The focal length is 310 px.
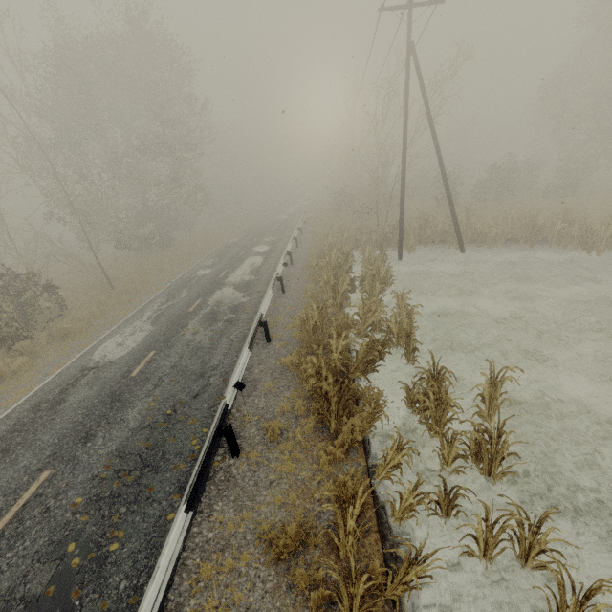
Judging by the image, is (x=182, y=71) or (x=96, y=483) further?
(x=182, y=71)

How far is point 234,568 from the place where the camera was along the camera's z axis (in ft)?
16.5

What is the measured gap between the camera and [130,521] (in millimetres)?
5793

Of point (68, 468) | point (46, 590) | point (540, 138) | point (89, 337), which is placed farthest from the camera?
point (540, 138)

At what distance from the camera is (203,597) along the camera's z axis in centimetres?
475

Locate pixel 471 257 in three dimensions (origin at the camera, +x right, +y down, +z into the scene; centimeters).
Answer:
(973, -283, 1794)

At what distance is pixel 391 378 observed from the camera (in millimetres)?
9641

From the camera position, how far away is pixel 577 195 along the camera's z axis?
25750 millimetres

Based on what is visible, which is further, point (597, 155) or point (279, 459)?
point (597, 155)

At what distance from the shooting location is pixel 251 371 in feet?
32.8

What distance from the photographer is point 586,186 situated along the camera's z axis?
95.0 ft

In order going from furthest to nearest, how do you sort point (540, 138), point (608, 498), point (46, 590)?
point (540, 138) > point (608, 498) > point (46, 590)

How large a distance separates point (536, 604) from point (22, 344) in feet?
60.9

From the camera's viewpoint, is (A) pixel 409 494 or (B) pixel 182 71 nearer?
(A) pixel 409 494

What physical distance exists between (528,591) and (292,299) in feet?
40.0

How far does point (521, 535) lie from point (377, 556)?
2227 mm

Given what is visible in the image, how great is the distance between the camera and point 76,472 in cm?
695

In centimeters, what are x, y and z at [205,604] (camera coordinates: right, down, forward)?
(-150, 443, 454)

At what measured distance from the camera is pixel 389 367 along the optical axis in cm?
1012

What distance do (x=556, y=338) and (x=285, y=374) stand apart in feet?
29.9

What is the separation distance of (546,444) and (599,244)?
13.6 m

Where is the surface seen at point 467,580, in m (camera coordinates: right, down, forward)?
(2.60, 4.43, 4.93)

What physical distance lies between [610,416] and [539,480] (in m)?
2.91
